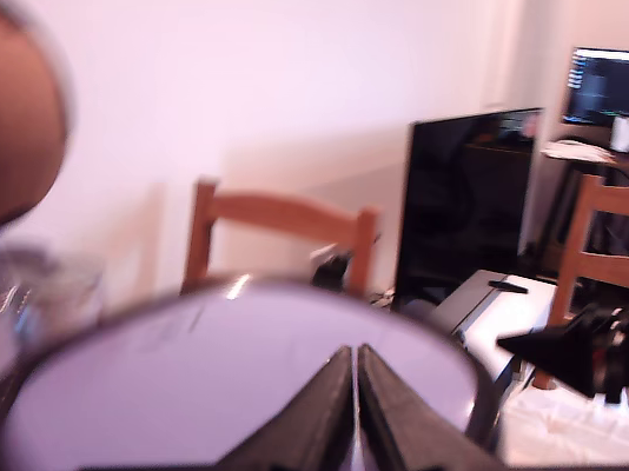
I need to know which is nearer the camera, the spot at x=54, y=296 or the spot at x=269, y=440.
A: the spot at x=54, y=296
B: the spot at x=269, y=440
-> B
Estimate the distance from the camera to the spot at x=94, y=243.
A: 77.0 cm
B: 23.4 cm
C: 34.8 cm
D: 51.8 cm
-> A
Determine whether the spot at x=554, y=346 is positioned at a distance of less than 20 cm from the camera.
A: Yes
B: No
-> B
